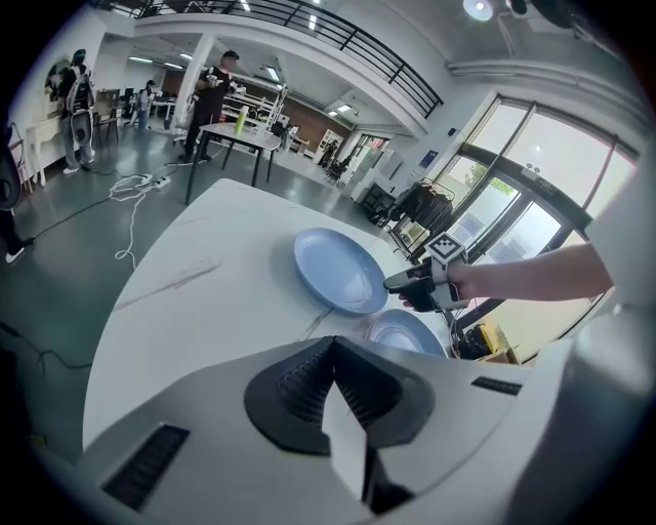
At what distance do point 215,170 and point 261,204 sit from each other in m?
2.30

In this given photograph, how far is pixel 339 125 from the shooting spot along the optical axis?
15.292 ft

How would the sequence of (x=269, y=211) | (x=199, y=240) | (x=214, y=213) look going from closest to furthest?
(x=199, y=240) → (x=214, y=213) → (x=269, y=211)

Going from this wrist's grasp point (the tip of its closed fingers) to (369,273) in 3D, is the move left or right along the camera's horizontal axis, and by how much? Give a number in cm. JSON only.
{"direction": "right", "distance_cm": 10.1}

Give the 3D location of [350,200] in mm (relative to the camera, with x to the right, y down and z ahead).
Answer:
(541, -1663, 4027)

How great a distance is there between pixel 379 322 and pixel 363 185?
14.170 ft

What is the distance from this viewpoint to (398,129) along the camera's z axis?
360.0 cm

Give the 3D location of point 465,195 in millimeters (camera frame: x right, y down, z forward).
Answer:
(2511, -1231, 2203)

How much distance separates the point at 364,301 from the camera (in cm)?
34.0

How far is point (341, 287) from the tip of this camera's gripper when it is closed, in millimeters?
233

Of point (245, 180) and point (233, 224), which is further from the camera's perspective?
point (245, 180)

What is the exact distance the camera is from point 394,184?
358.6 centimetres

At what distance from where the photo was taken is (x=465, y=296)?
0.808ft

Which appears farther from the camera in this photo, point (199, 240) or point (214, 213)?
point (214, 213)

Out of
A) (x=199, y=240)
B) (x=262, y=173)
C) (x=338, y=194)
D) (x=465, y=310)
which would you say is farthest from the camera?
(x=338, y=194)

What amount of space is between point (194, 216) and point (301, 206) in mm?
336

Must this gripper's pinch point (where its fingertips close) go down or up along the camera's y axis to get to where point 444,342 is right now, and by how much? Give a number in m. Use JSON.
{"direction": "down", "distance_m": 1.097}

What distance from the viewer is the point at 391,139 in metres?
3.99

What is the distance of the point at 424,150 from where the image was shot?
2842mm

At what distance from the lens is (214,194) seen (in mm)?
330

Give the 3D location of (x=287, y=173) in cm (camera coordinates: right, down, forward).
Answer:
(-93.6, -194.0, 309.5)

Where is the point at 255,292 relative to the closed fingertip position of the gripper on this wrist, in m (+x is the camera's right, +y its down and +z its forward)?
(-0.125, -0.004, 0.119)

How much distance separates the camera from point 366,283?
40.1 cm

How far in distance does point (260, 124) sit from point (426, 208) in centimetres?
380.2

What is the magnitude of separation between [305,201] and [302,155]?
4099 mm

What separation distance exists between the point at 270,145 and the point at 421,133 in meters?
3.98

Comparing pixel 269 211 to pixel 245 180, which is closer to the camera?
pixel 269 211
